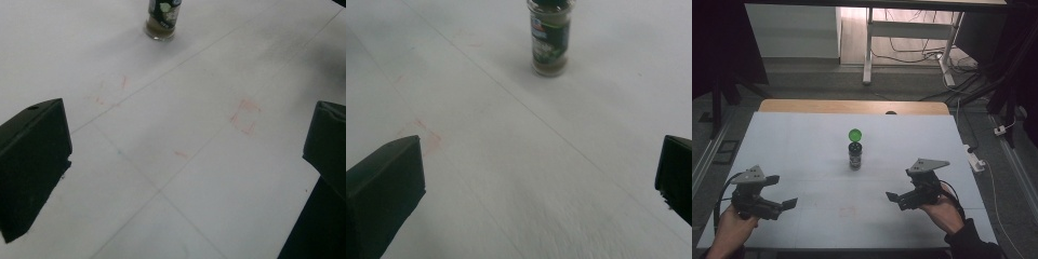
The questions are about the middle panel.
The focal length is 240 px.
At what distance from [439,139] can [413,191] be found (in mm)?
157

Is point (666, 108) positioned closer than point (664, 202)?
No

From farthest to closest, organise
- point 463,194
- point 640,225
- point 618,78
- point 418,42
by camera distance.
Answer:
point 418,42
point 618,78
point 463,194
point 640,225

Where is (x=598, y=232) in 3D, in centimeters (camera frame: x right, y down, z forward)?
(5.8, 7.6, 17.3)

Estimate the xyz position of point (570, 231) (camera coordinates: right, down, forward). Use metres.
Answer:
(0.038, 0.076, 0.175)

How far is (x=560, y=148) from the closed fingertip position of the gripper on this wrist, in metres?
0.105

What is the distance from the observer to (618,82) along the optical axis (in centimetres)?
24.8

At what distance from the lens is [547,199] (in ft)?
0.620

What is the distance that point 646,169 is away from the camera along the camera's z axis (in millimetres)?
195

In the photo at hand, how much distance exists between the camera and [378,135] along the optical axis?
0.239 metres

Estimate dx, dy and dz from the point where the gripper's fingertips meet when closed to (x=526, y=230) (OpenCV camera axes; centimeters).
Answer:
(-0.3, 7.0, 6.5)

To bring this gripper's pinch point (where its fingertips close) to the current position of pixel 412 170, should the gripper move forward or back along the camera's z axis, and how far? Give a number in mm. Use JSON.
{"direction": "back", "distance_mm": 34}

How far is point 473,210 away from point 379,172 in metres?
0.138

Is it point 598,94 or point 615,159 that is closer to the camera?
point 615,159

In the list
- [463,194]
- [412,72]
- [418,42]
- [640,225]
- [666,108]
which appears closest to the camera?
[640,225]

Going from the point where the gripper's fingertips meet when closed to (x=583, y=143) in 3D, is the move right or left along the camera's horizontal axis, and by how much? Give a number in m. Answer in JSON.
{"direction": "right", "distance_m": 0.050}

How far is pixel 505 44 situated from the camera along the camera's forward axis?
29.7 cm

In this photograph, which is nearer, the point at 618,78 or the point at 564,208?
the point at 564,208

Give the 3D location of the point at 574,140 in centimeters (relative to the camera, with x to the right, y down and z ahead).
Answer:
(5.1, 1.0, 21.5)

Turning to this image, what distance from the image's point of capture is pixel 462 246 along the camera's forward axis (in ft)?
0.578

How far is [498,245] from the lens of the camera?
0.571ft

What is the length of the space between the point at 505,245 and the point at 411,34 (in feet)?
0.992

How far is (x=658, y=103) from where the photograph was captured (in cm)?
22.8

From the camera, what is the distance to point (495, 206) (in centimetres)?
19.0

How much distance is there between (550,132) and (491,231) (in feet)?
0.331

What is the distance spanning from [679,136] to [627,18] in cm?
17.8

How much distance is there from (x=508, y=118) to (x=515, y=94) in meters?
0.031
